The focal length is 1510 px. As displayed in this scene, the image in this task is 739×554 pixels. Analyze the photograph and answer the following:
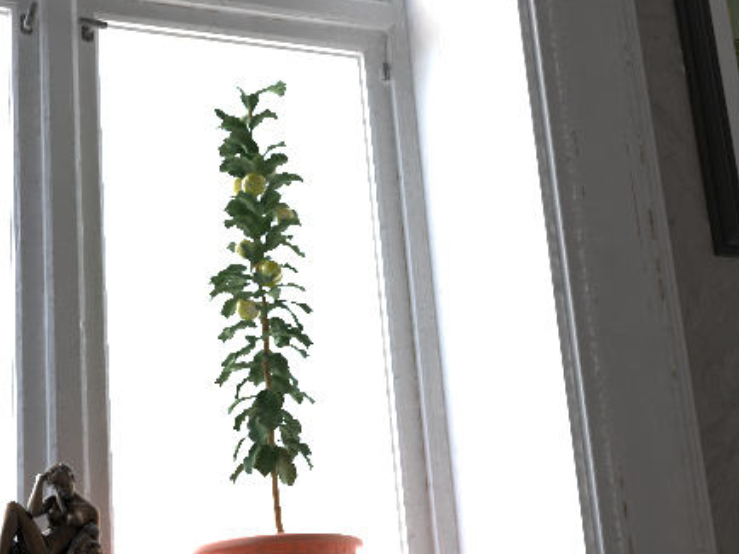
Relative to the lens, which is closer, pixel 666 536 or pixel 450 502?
pixel 666 536

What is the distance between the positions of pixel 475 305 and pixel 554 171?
0.95 feet

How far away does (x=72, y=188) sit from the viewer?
2.45 meters

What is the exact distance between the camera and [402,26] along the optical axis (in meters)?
2.84

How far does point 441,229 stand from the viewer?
105 inches

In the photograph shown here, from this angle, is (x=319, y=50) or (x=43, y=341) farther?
(x=319, y=50)

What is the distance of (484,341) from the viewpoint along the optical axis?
2526 millimetres

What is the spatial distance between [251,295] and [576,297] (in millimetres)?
508

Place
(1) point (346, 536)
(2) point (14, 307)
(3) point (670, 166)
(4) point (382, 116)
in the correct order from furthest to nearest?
(4) point (382, 116), (3) point (670, 166), (2) point (14, 307), (1) point (346, 536)

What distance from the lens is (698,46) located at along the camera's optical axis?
2.62 m

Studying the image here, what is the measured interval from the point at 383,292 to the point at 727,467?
0.66 meters

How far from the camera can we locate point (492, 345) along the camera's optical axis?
2501 mm

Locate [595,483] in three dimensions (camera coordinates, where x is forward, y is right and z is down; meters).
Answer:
(2.25, 0.33, 0.30)

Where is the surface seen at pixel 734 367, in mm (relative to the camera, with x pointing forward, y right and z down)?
(2465, 582, 144)

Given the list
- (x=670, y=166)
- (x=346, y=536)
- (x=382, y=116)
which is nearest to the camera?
(x=346, y=536)

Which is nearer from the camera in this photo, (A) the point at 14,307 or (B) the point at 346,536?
(B) the point at 346,536

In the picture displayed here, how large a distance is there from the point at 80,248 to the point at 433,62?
2.45 ft

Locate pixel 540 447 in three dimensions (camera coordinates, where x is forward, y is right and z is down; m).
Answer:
(2.36, 0.26, 0.26)

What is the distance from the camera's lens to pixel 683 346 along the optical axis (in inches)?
94.0

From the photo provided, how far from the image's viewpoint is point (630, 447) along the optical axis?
229 cm

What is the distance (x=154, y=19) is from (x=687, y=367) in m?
1.09

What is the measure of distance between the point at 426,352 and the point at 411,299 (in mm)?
104

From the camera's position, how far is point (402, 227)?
2738 mm
